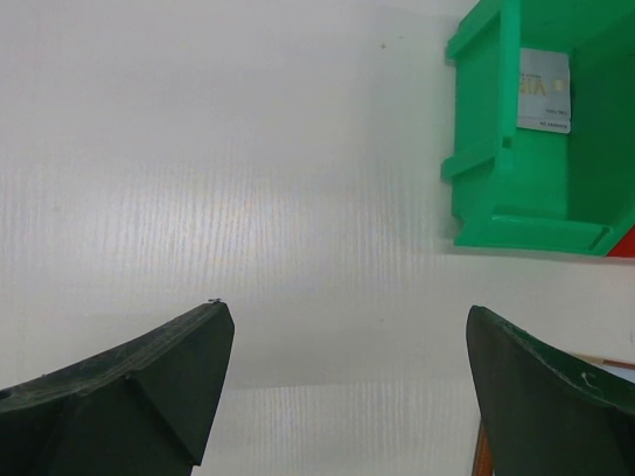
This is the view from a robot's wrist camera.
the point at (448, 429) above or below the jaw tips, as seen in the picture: below
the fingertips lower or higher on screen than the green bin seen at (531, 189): lower
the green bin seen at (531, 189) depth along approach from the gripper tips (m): 0.18
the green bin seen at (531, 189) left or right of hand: right
